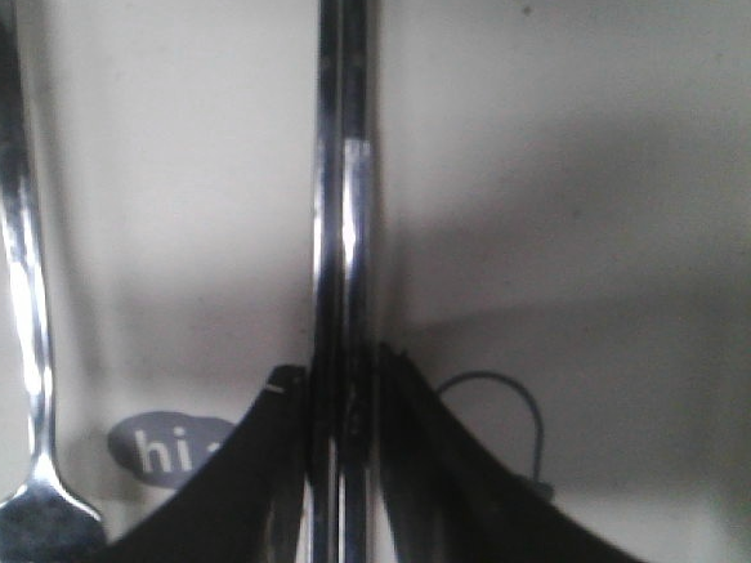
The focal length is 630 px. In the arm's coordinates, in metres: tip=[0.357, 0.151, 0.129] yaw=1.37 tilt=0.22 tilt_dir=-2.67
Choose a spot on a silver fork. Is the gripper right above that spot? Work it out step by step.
Silver fork: at (43, 524)
Going straight down, the gripper lands at: (354, 399)
Error right in the image ≈ -0.060 m
Error up in the image ≈ -0.022 m
Image right, in the arm's axes = (cos(yaw), sin(yaw)) = (cos(1.37), sin(1.37)) = (0.199, 0.980)
Image up, in the arm's axes = (-sin(yaw), cos(yaw)) = (-0.980, 0.199)
Move = error right * image right + error up * image up = -0.060 * (0.199, 0.980) + (-0.022) * (-0.980, 0.199) = (0.010, -0.063) m
New position = tip + move = (0.357, 0.151) + (0.010, -0.063) = (0.367, 0.088) m
Length of the move = sqrt(0.010^2 + (-0.063)^2) = 0.064 m
Lined up (within 0.02 m)? 0.064 >= 0.02, so no
